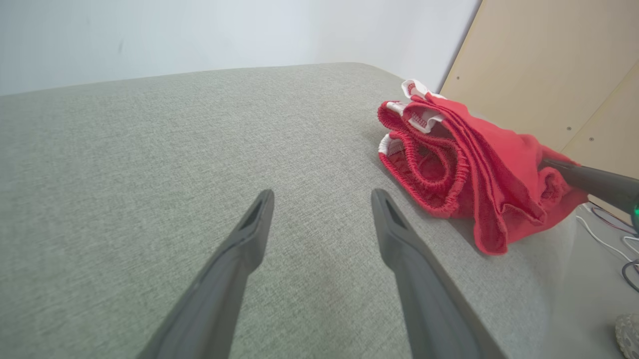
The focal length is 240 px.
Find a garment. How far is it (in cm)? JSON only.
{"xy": [470, 159], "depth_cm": 17.5}
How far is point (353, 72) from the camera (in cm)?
43.2
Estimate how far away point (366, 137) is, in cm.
25.9
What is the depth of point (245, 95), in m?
0.279
